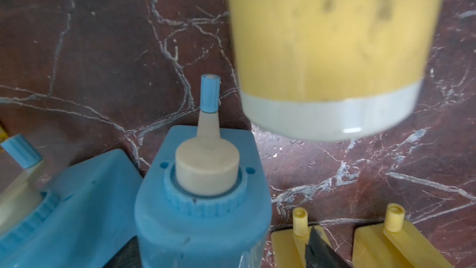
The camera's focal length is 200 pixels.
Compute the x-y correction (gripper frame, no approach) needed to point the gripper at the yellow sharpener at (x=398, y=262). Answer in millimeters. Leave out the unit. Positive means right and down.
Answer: [129, 58]
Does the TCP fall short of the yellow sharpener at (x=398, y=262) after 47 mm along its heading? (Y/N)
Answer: N
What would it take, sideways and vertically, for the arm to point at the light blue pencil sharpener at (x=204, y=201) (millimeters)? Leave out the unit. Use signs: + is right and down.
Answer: [-7, -37]
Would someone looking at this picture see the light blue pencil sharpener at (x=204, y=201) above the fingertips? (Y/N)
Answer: Y
